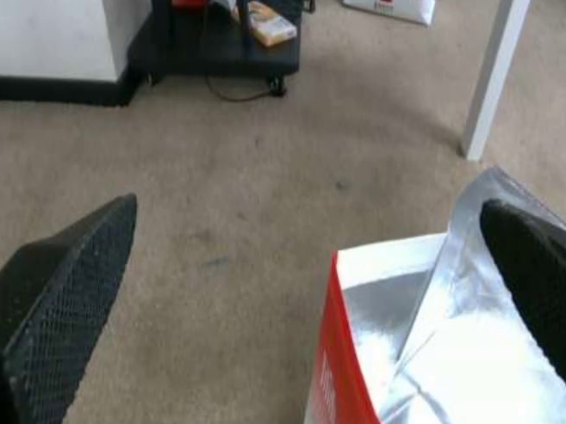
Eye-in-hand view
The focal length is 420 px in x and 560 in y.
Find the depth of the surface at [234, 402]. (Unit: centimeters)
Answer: 55.5 centimeters from the camera.
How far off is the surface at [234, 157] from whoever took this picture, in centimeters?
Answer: I'd say 87.3 centimeters.
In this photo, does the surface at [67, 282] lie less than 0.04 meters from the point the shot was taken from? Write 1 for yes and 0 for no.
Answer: 0
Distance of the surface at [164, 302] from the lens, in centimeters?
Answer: The depth is 64.7 centimeters.
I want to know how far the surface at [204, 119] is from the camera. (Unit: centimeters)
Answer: That's 95.3 centimeters.
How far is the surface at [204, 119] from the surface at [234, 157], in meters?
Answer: That's roughly 0.135 meters.
